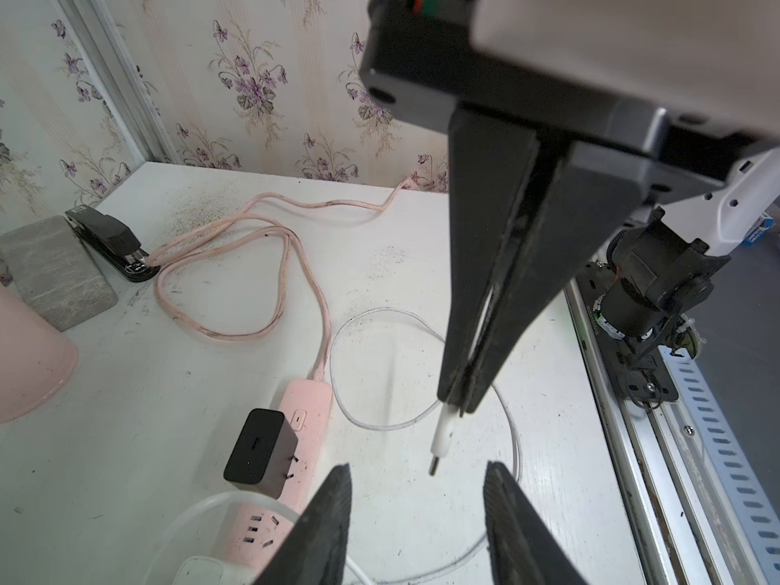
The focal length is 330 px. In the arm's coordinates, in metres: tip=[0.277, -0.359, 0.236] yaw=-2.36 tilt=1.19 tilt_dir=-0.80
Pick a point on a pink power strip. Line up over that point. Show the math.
Pink power strip: pixel (308, 419)
Where the gripper would land: (410, 552)
Error right in the image ≈ -0.096 m
Error up in the image ≈ 0.089 m
Image right, in the arm's axes = (cos(yaw), sin(yaw)) = (cos(-2.36), sin(-2.36)) = (-0.710, -0.704)
Image up, in the arm's axes = (-sin(yaw), cos(yaw)) = (0.704, -0.710)
Move = error right × image right + error up × image up = -0.096 × (-0.710, -0.704) + 0.089 × (0.704, -0.710) = (0.131, 0.004) m
Goal = tip + move = (0.277, -0.359) + (0.131, 0.004) = (0.408, -0.355) m
Length of the move = √(0.131² + 0.004²) = 0.131 m
Lined up before the move (within 0.02 m)? 0.131 ≥ 0.02, so no
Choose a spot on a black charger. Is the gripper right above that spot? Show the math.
Black charger: pixel (262, 450)
Where the gripper would land: (410, 552)
Error right in the image ≈ -0.108 m
Error up in the image ≈ 0.048 m
Image right, in the arm's axes = (cos(yaw), sin(yaw)) = (cos(-2.36), sin(-2.36)) = (-0.710, -0.704)
Image up, in the arm's axes = (-sin(yaw), cos(yaw)) = (0.704, -0.710)
Move = error right × image right + error up × image up = -0.108 × (-0.710, -0.704) + 0.048 × (0.704, -0.710) = (0.110, 0.042) m
Goal = tip + move = (0.277, -0.359) + (0.110, 0.042) = (0.387, -0.317) m
Length of the move = √(0.110² + 0.042²) = 0.118 m
Lined up (within 0.02 m)? 0.118 ≥ 0.02, so no
